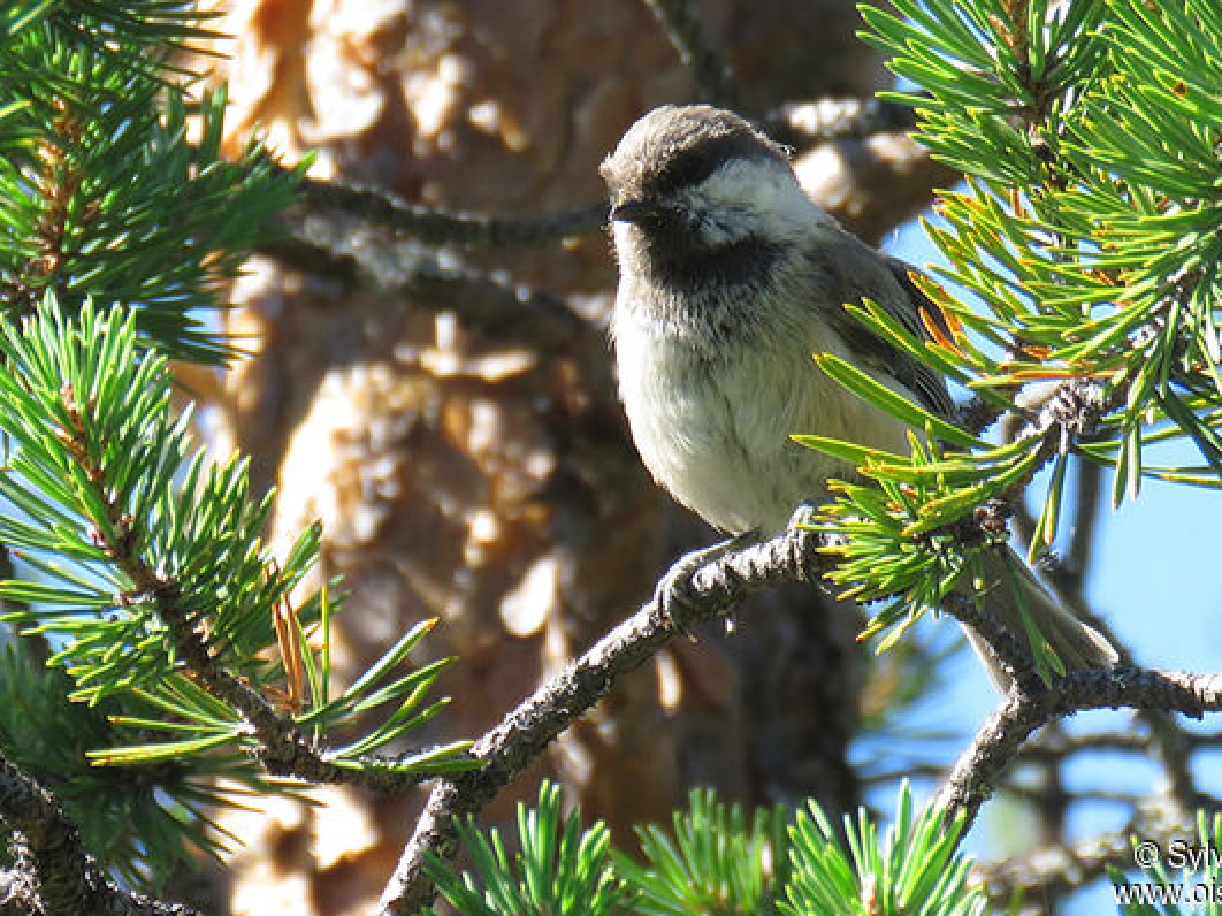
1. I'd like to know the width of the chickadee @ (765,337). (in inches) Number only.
2.1
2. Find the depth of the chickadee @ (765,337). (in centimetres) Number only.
45.5
